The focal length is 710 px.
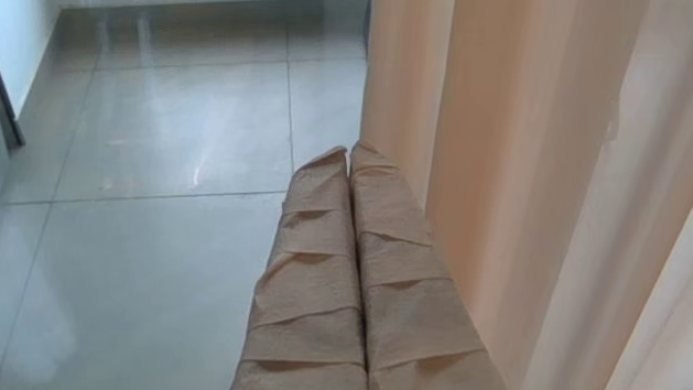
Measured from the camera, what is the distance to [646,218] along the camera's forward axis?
0.593 metres

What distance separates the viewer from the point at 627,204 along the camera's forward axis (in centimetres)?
59.3

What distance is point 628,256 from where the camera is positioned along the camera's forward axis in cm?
62.0

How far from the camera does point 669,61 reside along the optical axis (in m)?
0.505

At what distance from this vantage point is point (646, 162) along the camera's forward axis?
56.3 centimetres

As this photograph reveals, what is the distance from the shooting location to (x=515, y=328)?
2.296 ft

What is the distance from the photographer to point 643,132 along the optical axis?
549 millimetres

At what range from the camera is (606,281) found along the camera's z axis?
0.648 m

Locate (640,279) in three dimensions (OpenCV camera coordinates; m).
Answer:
(0.251, 0.073, 0.629)

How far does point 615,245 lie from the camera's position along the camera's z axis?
2.041ft
